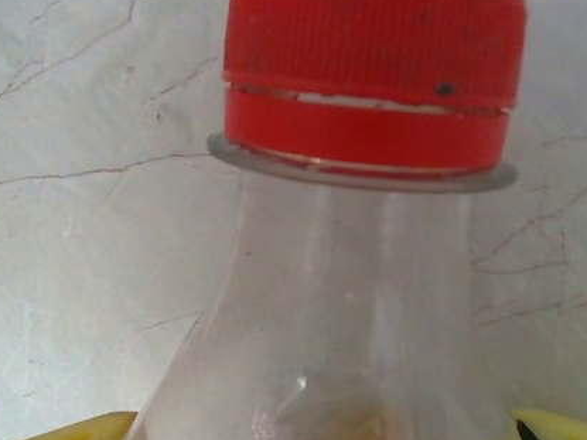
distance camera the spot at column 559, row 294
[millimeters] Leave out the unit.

87

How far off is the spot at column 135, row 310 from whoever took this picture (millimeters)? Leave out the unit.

121

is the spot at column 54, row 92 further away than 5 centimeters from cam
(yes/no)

Yes.

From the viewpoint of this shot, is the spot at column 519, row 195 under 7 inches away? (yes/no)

Yes.

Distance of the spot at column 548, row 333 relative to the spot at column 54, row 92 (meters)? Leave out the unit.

0.105

